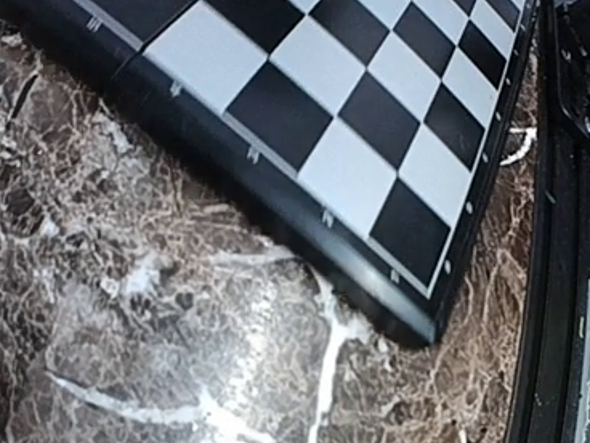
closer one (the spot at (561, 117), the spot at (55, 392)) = the spot at (55, 392)
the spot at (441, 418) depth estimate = 200mm
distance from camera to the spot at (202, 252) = 169mm
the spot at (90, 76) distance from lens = 163mm
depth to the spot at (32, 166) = 148mm
